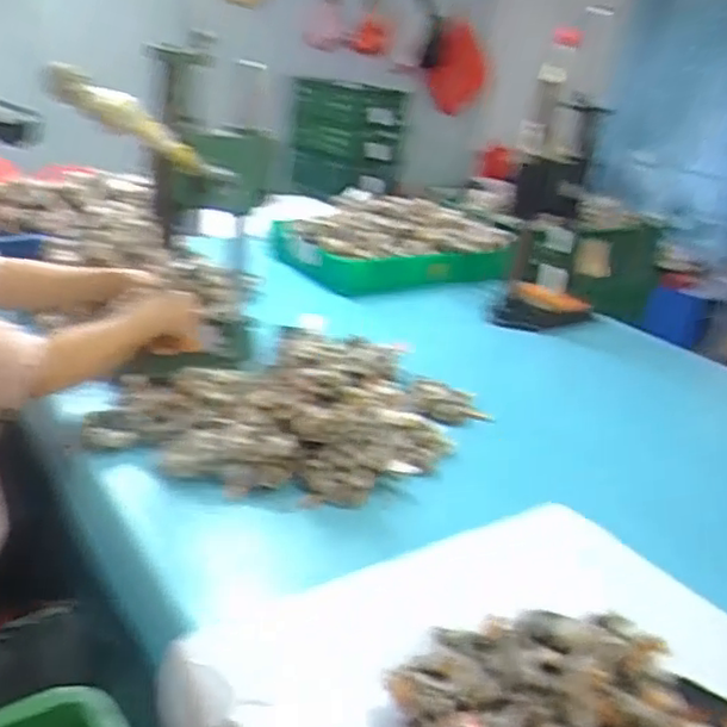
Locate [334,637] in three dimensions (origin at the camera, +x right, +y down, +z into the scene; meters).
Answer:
(-0.035, 0.329, 0.921)

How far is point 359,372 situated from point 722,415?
65.8 cm

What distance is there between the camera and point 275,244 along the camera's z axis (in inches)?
74.64

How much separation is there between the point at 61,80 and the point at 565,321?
3.965 ft

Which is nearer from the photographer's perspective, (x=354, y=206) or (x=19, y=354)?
(x=19, y=354)

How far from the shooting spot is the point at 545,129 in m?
1.649

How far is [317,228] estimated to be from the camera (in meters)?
1.917

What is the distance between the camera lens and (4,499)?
1.160 meters

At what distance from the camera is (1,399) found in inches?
37.43

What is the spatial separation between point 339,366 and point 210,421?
0.625 ft

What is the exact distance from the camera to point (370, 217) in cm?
193.4

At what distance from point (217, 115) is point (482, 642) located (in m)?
0.939

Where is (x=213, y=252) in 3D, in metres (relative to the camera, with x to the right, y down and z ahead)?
(-0.275, -0.205, 1.406)

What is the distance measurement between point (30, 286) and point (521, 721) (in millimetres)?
1026

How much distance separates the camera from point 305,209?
84.30 inches

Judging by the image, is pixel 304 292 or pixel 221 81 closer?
pixel 221 81

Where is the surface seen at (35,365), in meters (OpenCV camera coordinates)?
(-0.411, 0.002, 0.959)

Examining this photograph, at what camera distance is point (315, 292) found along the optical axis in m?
1.827

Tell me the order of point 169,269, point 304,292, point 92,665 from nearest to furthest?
point 92,665
point 169,269
point 304,292

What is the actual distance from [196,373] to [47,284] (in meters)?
0.360

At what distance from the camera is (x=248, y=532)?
0.921 metres

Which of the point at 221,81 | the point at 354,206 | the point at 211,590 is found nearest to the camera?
the point at 211,590
